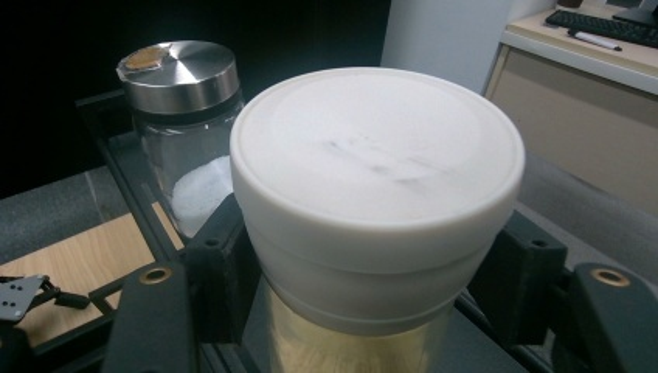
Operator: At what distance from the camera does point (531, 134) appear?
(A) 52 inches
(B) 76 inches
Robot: (A)
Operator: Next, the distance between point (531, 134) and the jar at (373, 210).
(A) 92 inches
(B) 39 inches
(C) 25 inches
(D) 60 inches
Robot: (D)
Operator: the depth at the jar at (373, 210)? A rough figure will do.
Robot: 2 inches
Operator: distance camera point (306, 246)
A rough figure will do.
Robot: 2 inches
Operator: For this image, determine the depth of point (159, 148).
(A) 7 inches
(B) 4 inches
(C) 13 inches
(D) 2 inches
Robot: (A)
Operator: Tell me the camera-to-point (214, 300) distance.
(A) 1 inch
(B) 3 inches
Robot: (B)
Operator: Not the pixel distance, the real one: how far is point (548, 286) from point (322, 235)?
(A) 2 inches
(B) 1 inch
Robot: (A)
